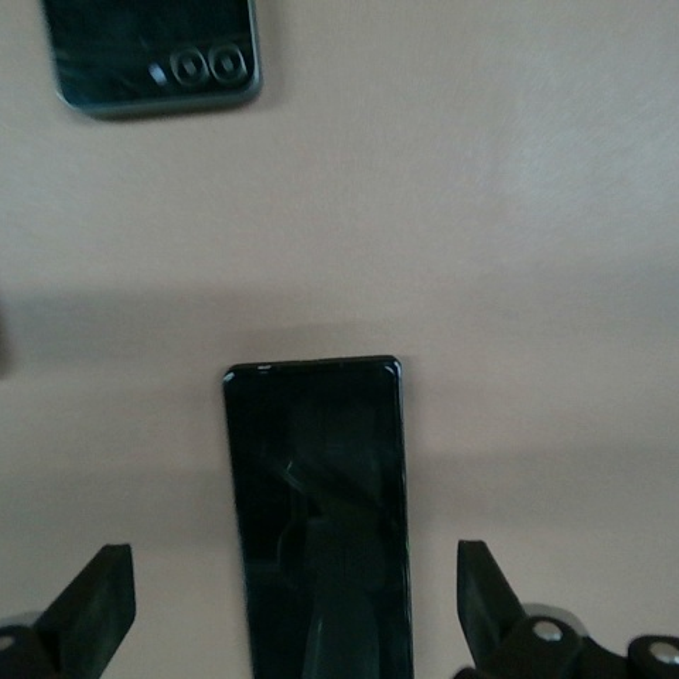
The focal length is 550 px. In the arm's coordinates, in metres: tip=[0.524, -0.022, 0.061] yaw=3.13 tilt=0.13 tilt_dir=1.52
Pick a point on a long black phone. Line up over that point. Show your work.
Long black phone: pixel (320, 517)
Going straight down, the gripper lands at: (308, 465)
Offset right in the picture ≈ 0.004 m
Offset up in the picture ≈ -0.023 m
Picture right, in the arm's axes = (cos(yaw), sin(yaw)) = (cos(3.13), sin(3.13)) = (-1.000, 0.012)
Picture up, in the arm's axes = (-sin(yaw), cos(yaw)) = (-0.012, -1.000)
Move = offset right × picture right + offset up × picture up = 0.004 × (-1.000, 0.012) + (-0.023) × (-0.012, -1.000) = (-0.004, 0.023) m
New position = tip + move = (0.524, -0.022) + (-0.004, 0.023) = (0.520, 0.001) m
Distance to move = √((-0.004)² + 0.023²) = 0.023 m
Already lined up (within 0.02 m)? 0.023 ≥ 0.02, so no
